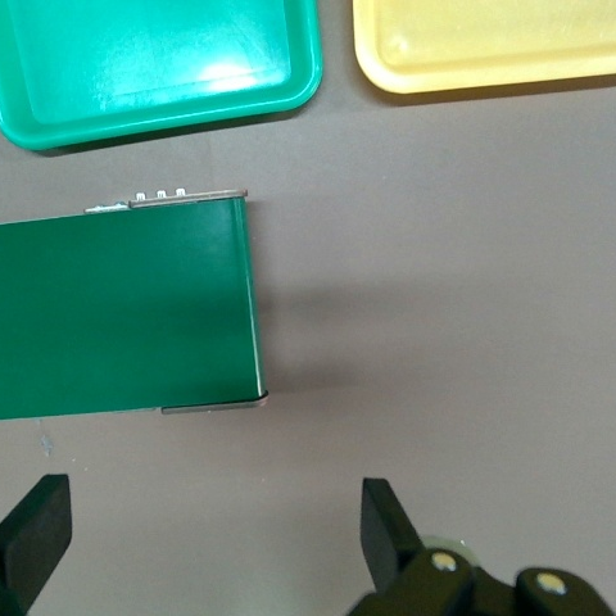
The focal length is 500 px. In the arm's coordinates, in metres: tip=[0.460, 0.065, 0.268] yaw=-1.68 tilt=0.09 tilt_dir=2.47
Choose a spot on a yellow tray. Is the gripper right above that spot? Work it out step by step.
Yellow tray: at (417, 45)
Where the gripper would land: (249, 337)
Offset right in the image ≈ 0.129 m
Offset up in the image ≈ 0.214 m
Image right, in the arm's axes = (cos(yaw), sin(yaw)) = (cos(-1.68), sin(-1.68)) = (-0.109, -0.994)
Image up, in the arm's axes = (-sin(yaw), cos(yaw)) = (0.994, -0.109)
Move = offset right × image right + offset up × image up = 0.129 × (-0.109, -0.994) + 0.214 × (0.994, -0.109) = (0.199, -0.152) m
New position = tip + move = (0.460, 0.065) + (0.199, -0.152) = (0.659, -0.087) m
Length of the move = √(0.199² + (-0.152)²) = 0.250 m
Lined up (within 0.02 m)? 0.250 ≥ 0.02, so no
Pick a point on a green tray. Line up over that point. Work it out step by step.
Green tray: at (80, 71)
Where the gripper would land: (249, 337)
Offset right in the image ≈ -0.135 m
Offset up in the image ≈ 0.203 m
Image right, in the arm's axes = (cos(yaw), sin(yaw)) = (cos(-1.68), sin(-1.68)) = (-0.109, -0.994)
Image up, in the arm's axes = (-sin(yaw), cos(yaw)) = (0.994, -0.109)
Move = offset right × image right + offset up × image up = -0.135 × (-0.109, -0.994) + 0.203 × (0.994, -0.109) = (0.216, 0.112) m
New position = tip + move = (0.460, 0.065) + (0.216, 0.112) = (0.676, 0.177) m
Length of the move = √(0.216² + 0.112²) = 0.243 m
Lined up already (within 0.02 m)? 0.243 ≥ 0.02, so no
